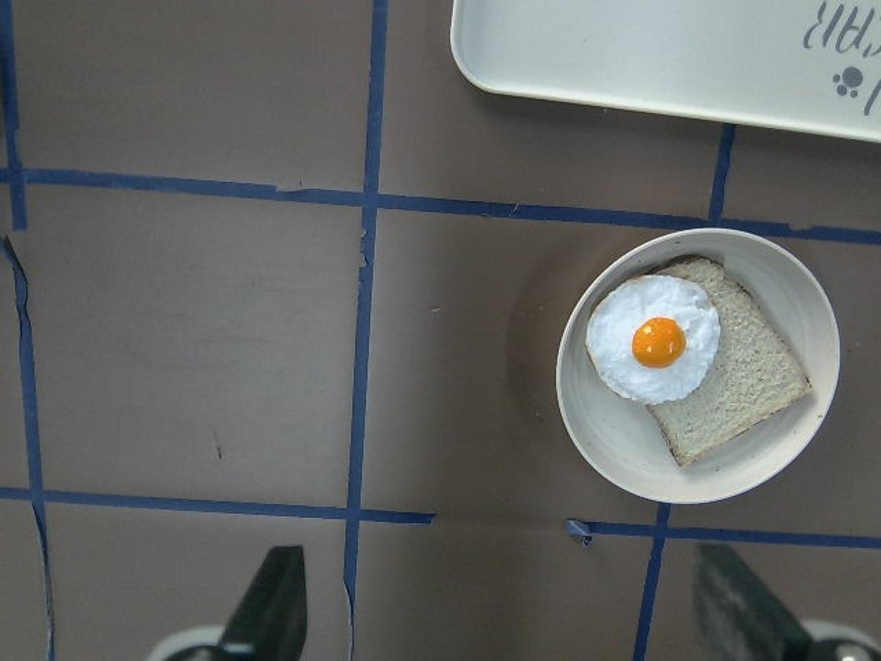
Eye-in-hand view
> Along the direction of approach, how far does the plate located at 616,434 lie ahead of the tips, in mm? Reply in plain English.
In the gripper's forward direction, the gap from the tips to the plate located at 616,434 measures 311 millimeters.
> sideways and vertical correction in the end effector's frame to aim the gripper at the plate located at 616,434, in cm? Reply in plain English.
The alignment correction needed for the plate located at 616,434 in gripper coordinates is 11.5 centimeters to the right and 5.2 centimeters down.
